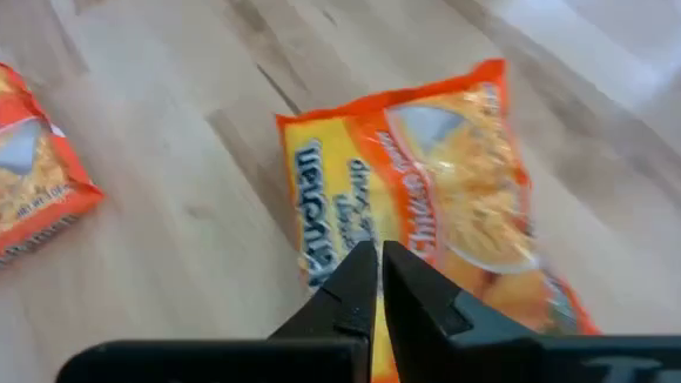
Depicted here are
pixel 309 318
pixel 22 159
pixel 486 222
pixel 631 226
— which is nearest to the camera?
pixel 309 318

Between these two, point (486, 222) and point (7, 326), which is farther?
point (7, 326)

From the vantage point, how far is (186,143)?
224 millimetres

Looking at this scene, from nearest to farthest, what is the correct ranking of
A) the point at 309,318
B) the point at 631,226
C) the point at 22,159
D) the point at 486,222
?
the point at 309,318
the point at 486,222
the point at 631,226
the point at 22,159

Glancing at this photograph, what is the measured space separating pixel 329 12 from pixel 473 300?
222mm

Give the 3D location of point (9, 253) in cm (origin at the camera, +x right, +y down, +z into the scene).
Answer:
(-17.4, 3.3, 20.3)

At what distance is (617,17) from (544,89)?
0.227 ft

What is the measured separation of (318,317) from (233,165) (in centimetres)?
16.7

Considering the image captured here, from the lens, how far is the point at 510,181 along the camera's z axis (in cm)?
17.1

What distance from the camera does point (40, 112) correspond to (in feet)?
0.73

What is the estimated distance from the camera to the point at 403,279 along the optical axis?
0.08 meters

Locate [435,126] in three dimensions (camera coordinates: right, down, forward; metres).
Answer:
(0.045, -0.031, 0.182)

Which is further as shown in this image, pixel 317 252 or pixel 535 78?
pixel 535 78

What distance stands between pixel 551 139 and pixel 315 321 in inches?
7.47

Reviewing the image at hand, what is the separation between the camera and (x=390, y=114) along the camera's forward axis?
18.5cm

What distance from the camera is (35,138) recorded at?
0.694ft

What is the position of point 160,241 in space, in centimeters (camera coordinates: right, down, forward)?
(-9.7, 2.7, 20.7)

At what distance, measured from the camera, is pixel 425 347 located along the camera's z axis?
0.219ft

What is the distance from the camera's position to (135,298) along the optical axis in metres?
0.20

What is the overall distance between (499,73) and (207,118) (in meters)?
0.16

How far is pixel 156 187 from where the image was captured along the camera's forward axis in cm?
21.7

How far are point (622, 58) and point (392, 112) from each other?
145 mm
